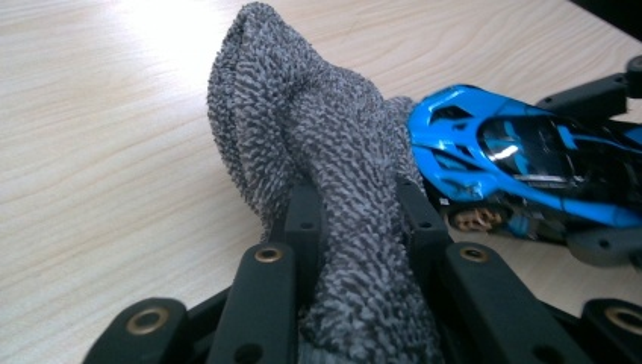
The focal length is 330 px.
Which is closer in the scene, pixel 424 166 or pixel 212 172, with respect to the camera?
pixel 424 166

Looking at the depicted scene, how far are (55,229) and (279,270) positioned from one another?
5.14 inches

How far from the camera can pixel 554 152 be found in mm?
135

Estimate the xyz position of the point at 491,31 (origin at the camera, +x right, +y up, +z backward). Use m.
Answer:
(0.164, 0.146, -0.315)

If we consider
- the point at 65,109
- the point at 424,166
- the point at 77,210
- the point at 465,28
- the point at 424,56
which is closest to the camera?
the point at 424,166

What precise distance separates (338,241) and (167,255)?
9.9 cm

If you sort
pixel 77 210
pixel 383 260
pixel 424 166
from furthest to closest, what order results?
pixel 77 210 → pixel 424 166 → pixel 383 260

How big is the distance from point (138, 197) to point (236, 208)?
4.6 centimetres

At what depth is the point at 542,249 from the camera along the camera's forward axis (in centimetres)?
18.1

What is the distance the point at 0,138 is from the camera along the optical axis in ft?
0.522

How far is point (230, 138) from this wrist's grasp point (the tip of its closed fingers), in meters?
0.047

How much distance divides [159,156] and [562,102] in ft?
0.667

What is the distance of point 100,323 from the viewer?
12.4 cm

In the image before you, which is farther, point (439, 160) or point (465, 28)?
point (465, 28)

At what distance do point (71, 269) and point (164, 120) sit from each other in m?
0.088

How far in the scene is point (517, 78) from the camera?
0.907ft

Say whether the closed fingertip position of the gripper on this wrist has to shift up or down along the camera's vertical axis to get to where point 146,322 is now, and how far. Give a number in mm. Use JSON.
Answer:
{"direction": "down", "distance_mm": 16}

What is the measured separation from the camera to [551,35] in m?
0.335

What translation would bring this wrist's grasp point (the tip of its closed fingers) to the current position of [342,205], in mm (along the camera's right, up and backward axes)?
(-4, 2, 31)

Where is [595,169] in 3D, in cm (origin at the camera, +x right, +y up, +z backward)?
(11.0, 0.5, -13.1)

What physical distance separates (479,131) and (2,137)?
225mm

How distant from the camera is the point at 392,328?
0.212 ft

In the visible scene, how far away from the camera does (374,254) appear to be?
0.074 metres

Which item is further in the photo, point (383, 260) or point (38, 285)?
point (38, 285)

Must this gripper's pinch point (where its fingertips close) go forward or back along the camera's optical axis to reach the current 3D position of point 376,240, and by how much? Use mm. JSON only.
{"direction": "back", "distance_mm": 38}

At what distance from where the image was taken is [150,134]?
17.7cm

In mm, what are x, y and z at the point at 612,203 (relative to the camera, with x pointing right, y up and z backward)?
(114, -9, -128)
